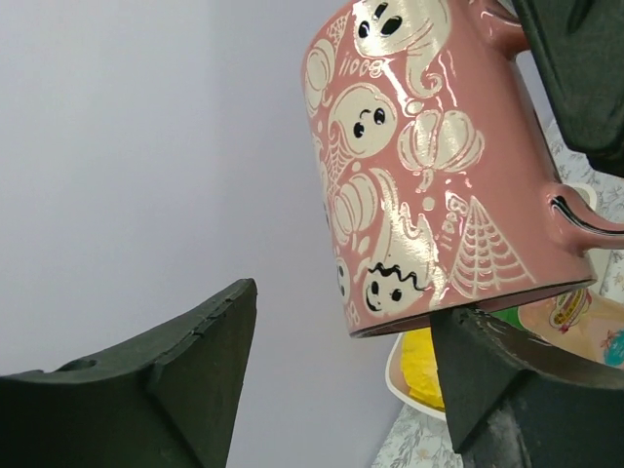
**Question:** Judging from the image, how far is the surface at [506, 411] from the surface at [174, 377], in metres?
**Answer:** ~0.063 m.

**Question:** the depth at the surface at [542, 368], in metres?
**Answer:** ~0.070 m.

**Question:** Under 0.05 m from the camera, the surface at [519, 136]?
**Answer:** No.

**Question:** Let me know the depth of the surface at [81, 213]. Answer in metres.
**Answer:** ~0.564 m.

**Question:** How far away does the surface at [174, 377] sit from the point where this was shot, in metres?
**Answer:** ~0.081 m.

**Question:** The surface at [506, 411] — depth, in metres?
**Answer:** ~0.075 m.

